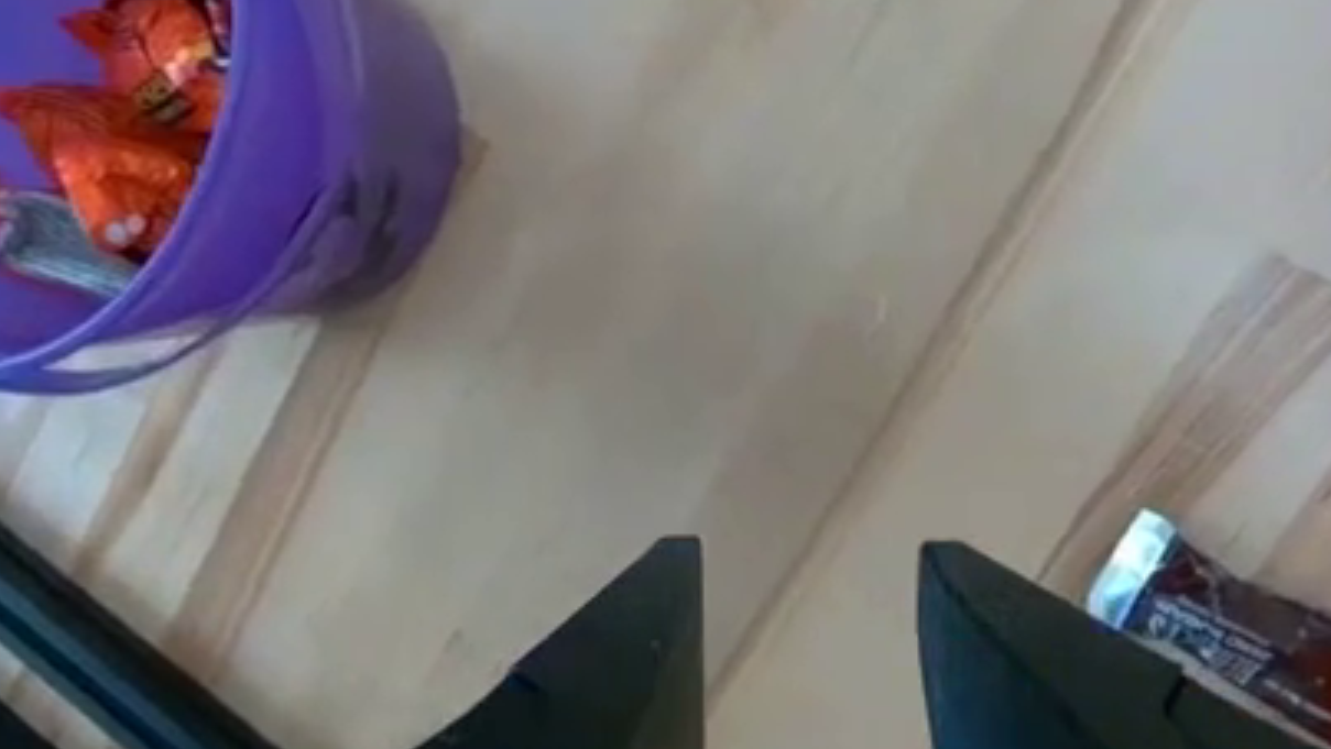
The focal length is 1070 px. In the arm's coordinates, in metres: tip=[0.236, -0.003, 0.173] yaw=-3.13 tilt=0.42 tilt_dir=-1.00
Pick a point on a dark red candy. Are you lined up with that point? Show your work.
Dark red candy: pixel (1269, 658)
Spot straight below the gripper: (917, 474)
Gap right in the picture ~ 0.086 m
Gap up in the picture ~ -0.043 m
Picture right, in the arm's axes = (cos(yaw), sin(yaw)) = (cos(-3.13), sin(-3.13)) = (-1.000, -0.012)
Picture up, in the arm's axes = (-sin(yaw), cos(yaw)) = (0.012, -1.000)
Move = gap right * picture right + gap up * picture up = 0.086 * (-1.000, -0.012) + (-0.043) * (0.012, -1.000) = (-0.087, 0.042) m
New position = tip + move = (0.236, -0.003) + (-0.087, 0.042) = (0.149, 0.039) m
Length of the move = sqrt((-0.087)**2 + 0.042**2) = 0.097 m
Lined up (within 0.02 m)? 0.097 >= 0.02, so no
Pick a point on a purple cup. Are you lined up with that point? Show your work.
Purple cup: pixel (51, 97)
Spot straight below the gripper: (917, 474)
Gap right in the picture ~ -0.233 m
Gap up in the picture ~ 0.105 m
Picture right, in the arm's axes = (cos(yaw), sin(yaw)) = (cos(-3.13), sin(-3.13)) = (-1.000, -0.012)
Picture up, in the arm's axes = (-sin(yaw), cos(yaw)) = (0.012, -1.000)
Move = gap right * picture right + gap up * picture up = -0.233 * (-1.000, -0.012) + 0.105 * (0.012, -1.000) = (0.234, -0.102) m
New position = tip + move = (0.236, -0.003) + (0.234, -0.102) = (0.470, -0.105) m
Length of the move = sqrt(0.234**2 + (-0.102)**2) = 0.255 m
Lined up (within 0.02 m)? 0.255 >= 0.02, so no
